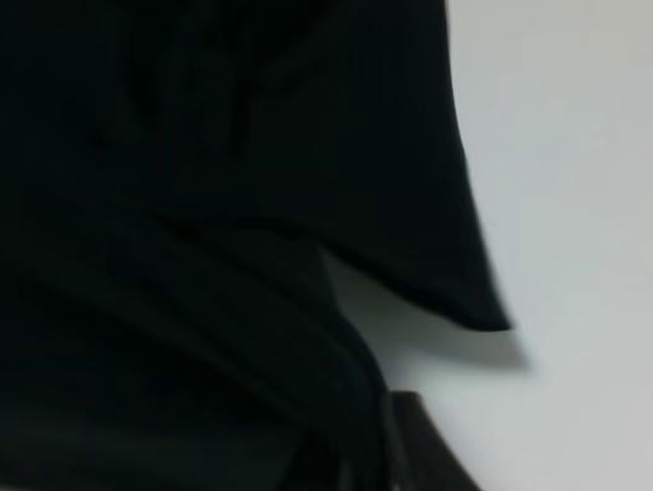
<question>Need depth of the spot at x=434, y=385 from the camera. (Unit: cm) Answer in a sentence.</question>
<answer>From the lens, the spot at x=434, y=385 is about 33.5 centimetres away.</answer>
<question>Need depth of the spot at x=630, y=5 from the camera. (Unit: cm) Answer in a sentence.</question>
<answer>From the lens, the spot at x=630, y=5 is about 42.5 centimetres away.</answer>
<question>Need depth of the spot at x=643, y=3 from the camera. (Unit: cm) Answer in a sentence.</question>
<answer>From the lens, the spot at x=643, y=3 is about 42.7 centimetres away.</answer>
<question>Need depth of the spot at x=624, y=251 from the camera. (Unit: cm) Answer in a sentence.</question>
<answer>From the lens, the spot at x=624, y=251 is about 37.2 centimetres away.</answer>
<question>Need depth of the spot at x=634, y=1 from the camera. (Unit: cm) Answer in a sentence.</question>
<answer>From the lens, the spot at x=634, y=1 is about 42.6 centimetres away.</answer>
